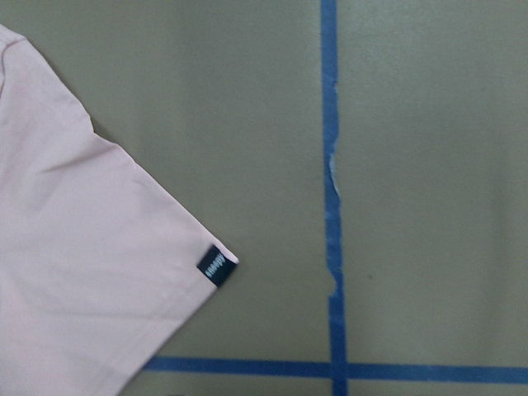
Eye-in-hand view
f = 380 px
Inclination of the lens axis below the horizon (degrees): 81°
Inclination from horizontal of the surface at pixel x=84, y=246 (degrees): 1°
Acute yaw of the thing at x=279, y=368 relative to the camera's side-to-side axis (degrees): 2°
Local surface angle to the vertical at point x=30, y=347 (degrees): 66°
